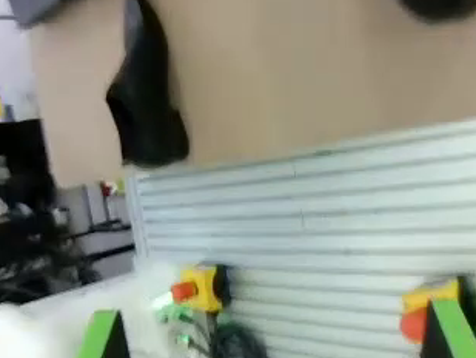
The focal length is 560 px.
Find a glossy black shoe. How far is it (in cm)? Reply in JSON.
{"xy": [137, 99], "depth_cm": 77.5}
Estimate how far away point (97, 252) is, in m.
2.968
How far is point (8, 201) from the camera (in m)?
3.375
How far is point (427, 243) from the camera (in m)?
0.727
